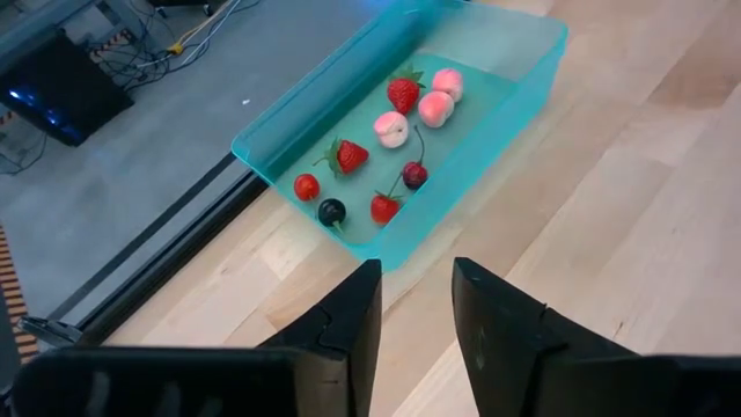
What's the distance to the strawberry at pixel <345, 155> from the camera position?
Approximately 34.9 cm
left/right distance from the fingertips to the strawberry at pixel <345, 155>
Left: 3.7 cm
